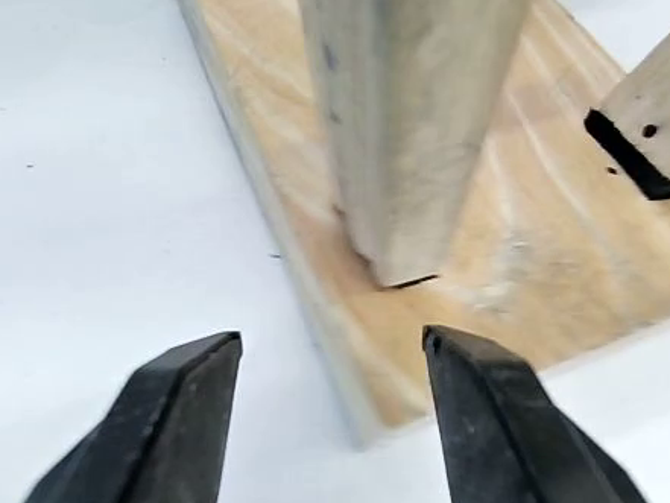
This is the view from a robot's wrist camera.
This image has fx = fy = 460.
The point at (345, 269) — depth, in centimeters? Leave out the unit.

13.2

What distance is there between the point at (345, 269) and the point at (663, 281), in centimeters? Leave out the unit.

9.9

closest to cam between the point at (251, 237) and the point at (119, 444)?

point at (119, 444)

